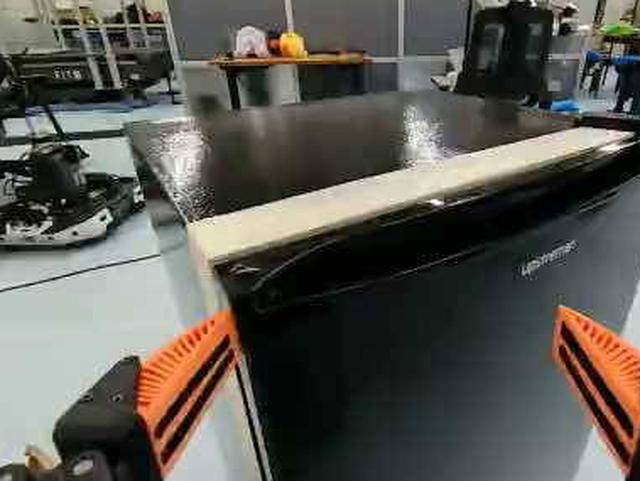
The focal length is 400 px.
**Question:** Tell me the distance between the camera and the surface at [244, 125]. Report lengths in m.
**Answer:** 0.433 m.

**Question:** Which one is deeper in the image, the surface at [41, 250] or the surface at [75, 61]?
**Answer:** The surface at [75, 61].

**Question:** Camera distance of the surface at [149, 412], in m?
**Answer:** 0.133 m.

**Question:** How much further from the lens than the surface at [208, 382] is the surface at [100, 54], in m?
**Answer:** 4.433 m.

